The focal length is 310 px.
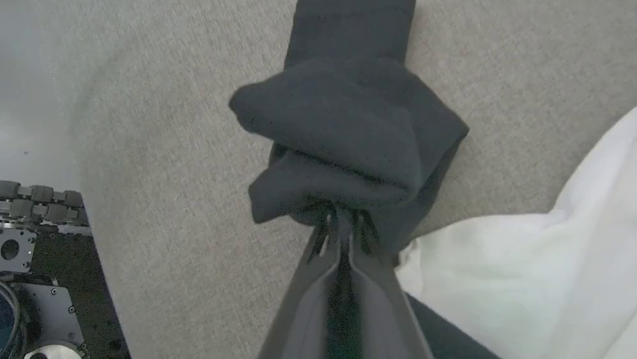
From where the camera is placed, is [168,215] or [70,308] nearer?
[168,215]

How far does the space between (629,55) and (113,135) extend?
0.970 ft

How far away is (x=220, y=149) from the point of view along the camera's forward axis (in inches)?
6.81

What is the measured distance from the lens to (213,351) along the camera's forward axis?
0.535ft

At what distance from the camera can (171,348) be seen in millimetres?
170

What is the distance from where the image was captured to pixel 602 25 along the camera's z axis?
0.498 feet

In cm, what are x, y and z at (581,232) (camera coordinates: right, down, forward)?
(11.6, 2.4, 12.7)

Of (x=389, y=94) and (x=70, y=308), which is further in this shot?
(x=70, y=308)

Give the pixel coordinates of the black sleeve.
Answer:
[347,131]

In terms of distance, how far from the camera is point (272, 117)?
0.341ft

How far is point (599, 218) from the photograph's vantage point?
128mm

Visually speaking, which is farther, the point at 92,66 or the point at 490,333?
the point at 92,66

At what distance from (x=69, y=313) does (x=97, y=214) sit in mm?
211

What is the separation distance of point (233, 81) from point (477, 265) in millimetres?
155

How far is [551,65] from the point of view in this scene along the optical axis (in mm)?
154

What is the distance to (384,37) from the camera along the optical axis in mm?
154

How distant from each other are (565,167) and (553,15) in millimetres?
87

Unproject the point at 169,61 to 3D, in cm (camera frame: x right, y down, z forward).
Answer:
(-8.7, -6.9, 18.8)
